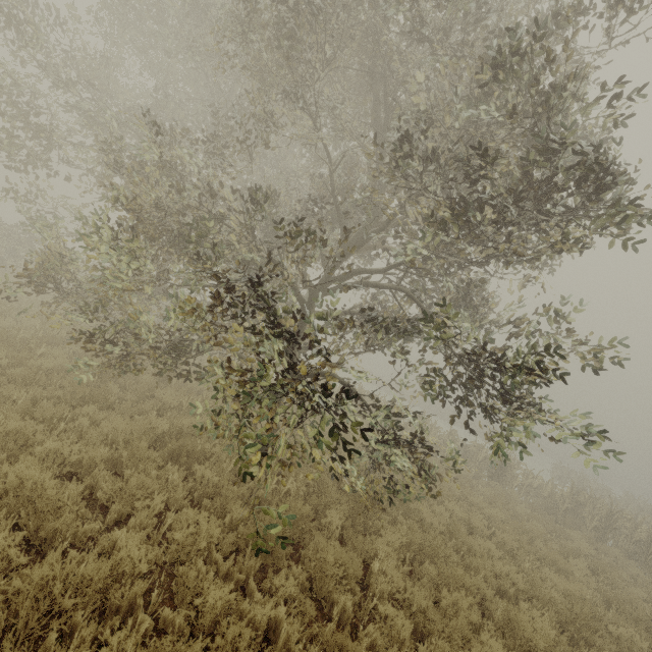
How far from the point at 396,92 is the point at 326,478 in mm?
8644

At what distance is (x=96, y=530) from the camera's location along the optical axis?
4.20 metres

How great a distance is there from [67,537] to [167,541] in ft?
3.98

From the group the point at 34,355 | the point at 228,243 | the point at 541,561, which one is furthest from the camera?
the point at 541,561

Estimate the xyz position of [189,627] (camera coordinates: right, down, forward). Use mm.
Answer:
(-1504, 3329, 3605)

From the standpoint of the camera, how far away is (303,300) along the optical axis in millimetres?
7551

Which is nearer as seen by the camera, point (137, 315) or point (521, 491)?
point (137, 315)

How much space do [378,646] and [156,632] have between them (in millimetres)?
2674

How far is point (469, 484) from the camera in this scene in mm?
12789

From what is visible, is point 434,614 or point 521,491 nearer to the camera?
point 434,614

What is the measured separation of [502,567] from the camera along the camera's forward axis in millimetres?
6844

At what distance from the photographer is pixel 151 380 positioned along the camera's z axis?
9.32 m

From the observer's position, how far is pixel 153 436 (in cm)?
695

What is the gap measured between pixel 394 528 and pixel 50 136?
13.9 meters

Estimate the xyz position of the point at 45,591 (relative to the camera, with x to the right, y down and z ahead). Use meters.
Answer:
(-2.59, 2.45, 3.01)

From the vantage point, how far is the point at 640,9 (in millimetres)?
3998

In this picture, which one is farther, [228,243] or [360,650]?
[228,243]

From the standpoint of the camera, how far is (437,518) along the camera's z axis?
8.16 meters

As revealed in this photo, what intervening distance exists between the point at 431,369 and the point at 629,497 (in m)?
29.6

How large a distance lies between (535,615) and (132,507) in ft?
21.9

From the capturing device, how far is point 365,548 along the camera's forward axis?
580cm

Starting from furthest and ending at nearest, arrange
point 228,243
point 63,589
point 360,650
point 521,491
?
1. point 521,491
2. point 228,243
3. point 360,650
4. point 63,589

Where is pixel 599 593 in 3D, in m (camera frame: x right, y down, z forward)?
(7.09, 6.93, 8.45)
